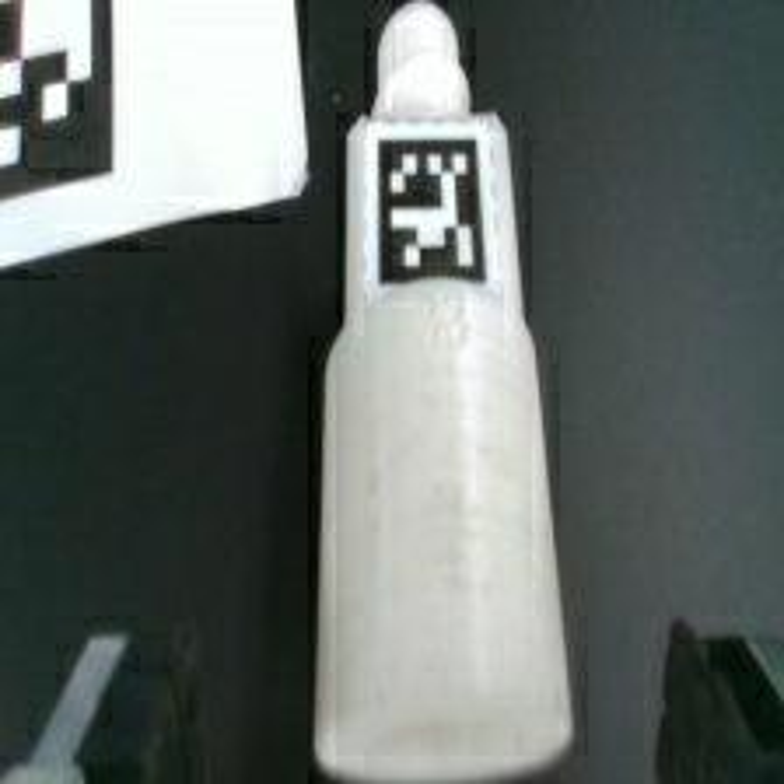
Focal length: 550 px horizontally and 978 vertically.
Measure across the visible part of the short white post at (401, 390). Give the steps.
Real size ~ 3.7 cm
Opposite edges: (327, 390), (537, 390)
Size in pixels = 537 - 327 = 210 px
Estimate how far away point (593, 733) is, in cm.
12.0
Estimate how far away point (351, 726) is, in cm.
7.9
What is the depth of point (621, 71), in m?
0.151
